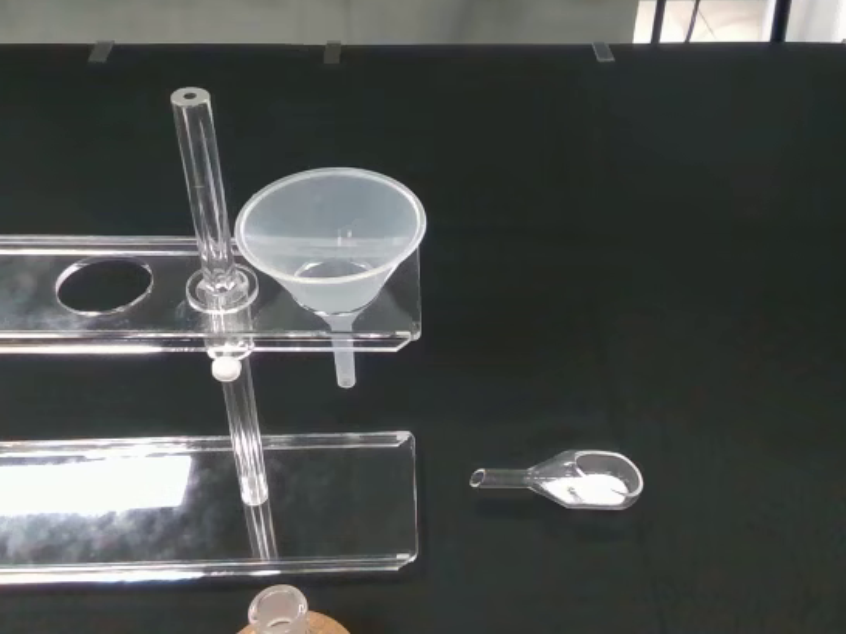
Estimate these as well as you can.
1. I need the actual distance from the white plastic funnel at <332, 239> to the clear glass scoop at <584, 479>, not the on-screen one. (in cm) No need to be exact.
24
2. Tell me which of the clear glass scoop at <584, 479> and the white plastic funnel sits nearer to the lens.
white plastic funnel
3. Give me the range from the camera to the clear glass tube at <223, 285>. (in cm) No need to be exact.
46
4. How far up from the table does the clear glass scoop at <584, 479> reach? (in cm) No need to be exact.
2
